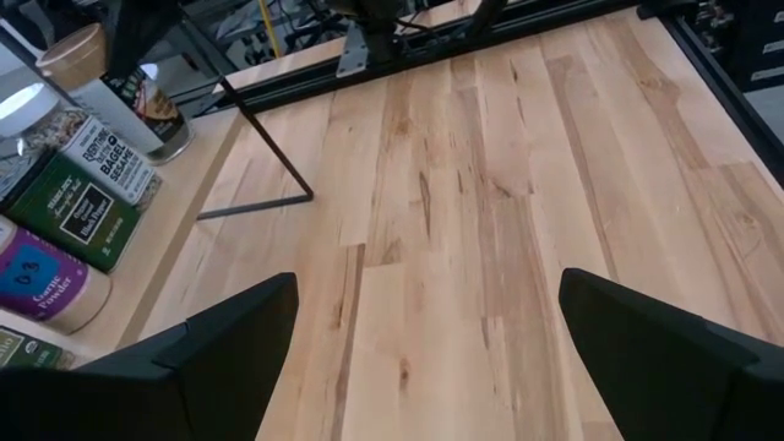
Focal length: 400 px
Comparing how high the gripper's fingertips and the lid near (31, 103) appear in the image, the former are lower.
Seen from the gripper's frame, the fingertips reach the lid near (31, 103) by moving 261 millimeters left, 41 millimeters up and 185 millimeters forward.
